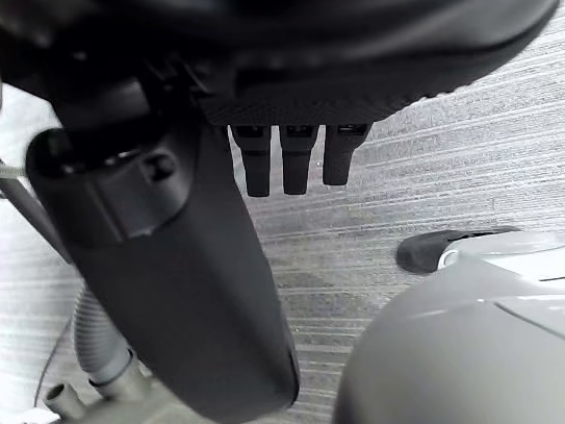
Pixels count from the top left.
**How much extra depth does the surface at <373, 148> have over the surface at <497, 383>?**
50.0 centimetres

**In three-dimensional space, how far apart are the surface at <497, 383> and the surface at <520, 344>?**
3.0 centimetres

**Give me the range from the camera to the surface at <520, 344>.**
13.4 centimetres

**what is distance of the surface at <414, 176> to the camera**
58.2 centimetres

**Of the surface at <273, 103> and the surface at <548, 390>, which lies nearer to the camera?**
The surface at <273, 103>

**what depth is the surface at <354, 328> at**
59.1 centimetres

